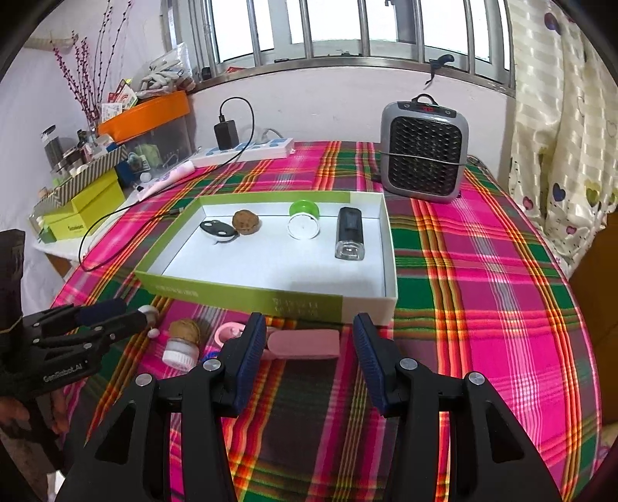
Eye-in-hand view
I'd like the distance from the camera to the pink clip at 303,344.
The depth is 5.8 inches.

Who's farther from the camera here, the orange bin at 147,111 or the green box at 240,292?
I'd go with the orange bin.

Which is the far one, the walnut at 247,221 or the power strip at 250,151?
the power strip

Measure the straight-line distance from the power strip at 250,151 to the black-and-white fob at 218,229.
Around 11.1 inches.

To grasp the walnut at 247,221, what opening width is needed?
Something like 1.1 inches.

